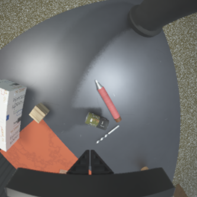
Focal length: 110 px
- Would you need to slide right to line up with the battery seen at (x=97, y=121)?
- Yep
- Would the battery seen at (x=97, y=121) remain out ahead of the end effector after it moves 24 cm forward?
- Nope
- Across and up/down, how far is the marker seen at (x=108, y=102) from where the TCP is pointing? Measure in centimeters.
- Right by 4.0 cm; up by 3.3 cm
- whats the distance to the drill bit seen at (x=108, y=133) from the gripper fingers
Measure in centimeters.
- Roughly 14.9 cm
- Need to align with the box seen at (x=3, y=112): what's my horizontal and vertical correction? Measure in centimeters.
- Left by 17.9 cm; up by 3.1 cm
